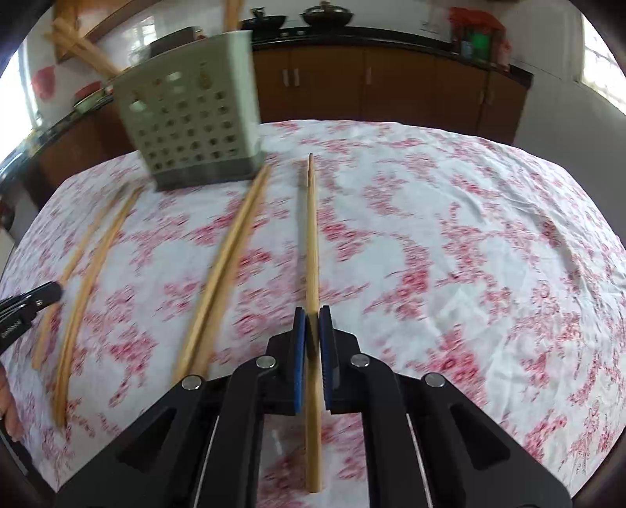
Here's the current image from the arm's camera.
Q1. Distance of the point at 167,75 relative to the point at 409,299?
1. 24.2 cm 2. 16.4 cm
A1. 1. 24.2 cm

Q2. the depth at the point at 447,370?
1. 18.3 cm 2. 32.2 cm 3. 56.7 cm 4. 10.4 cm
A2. 4. 10.4 cm

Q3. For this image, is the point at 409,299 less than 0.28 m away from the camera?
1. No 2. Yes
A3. 2. Yes

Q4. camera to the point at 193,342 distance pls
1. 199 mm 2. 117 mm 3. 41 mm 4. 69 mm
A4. 2. 117 mm

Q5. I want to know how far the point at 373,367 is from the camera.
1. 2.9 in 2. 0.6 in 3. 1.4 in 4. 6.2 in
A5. 1. 2.9 in

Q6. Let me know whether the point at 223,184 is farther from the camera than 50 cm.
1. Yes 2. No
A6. 2. No

